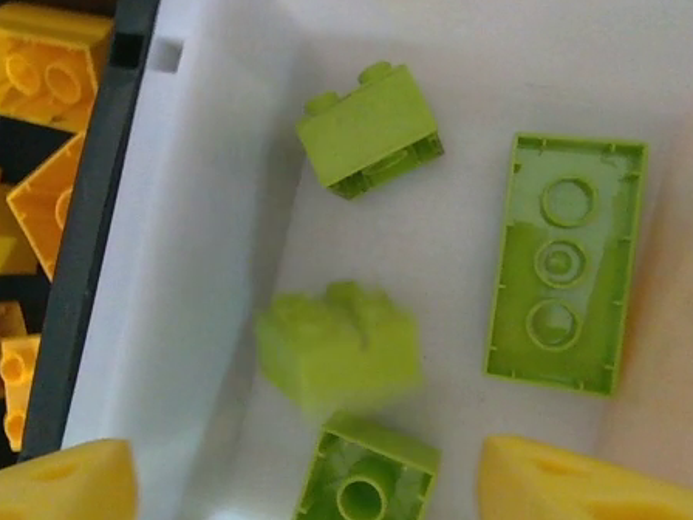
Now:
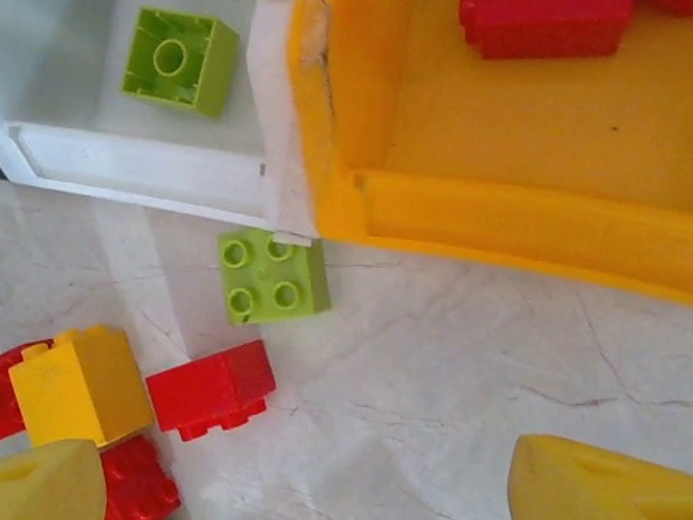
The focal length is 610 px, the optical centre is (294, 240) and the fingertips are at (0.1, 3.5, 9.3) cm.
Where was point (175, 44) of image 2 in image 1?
[365, 483]
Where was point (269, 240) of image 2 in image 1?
out of view
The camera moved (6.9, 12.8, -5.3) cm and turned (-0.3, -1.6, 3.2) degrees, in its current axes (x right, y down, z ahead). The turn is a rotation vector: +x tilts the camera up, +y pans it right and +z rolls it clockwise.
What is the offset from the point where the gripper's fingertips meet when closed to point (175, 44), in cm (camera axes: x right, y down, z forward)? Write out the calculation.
Same point in image 1: (365, 483)
Lens distortion: small
Corrected for the turn = (365, 483) rotated by (0.3, 1.6, -3.2) degrees = (396, 475)
Shift in y = 475 - 44 = 431 px
Pixels from centre = 475 - 240 = 235 px
Depth = (focal length * move down - pixels from centre * move ahead) / shift = (610 * 12.8 - 235 * (-5.3)) / 431 = (7808 - (-1245.5)) / 431 = 9053.5 / 431 = 21.0 cm
Right of the camera = (x - centre x) * depth / focal length = (175 - 294) * 21.0 / 610 = -4.1 cm
Down from the camera = (y - centre y) * depth / focal length = (44 - 240) * 21.0 / 610 = -6.7 cm
From the fingertips = (right, down, depth) - fingertips = (-4.1, -6.7, 21.0) - (0.1, 3.5, 9.3) = (-4.2, -10.2, 11.7) cm
Would the fingertips close on that exact spot? no
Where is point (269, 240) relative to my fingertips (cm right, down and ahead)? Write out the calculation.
Same point in image 1: out of view, so can't triangulate
Estimated depth ~ 19.8 cm
Right of the camera = (x - centre x) * depth / focal length = (269 - 294) * 19.8 / 610 = -0.8 cm
Down from the camera = (y - centre y) * depth / focal length = (240 - 240) * 19.8 / 610 = 0.0 cm
From the fingertips = (right, down, depth) - fingertips = (-0.8, 0.0, 19.8) - (0.1, 3.5, 9.3) = (-0.9, -3.5, 10.5) cm
Would the fingertips close on that exact spot? no
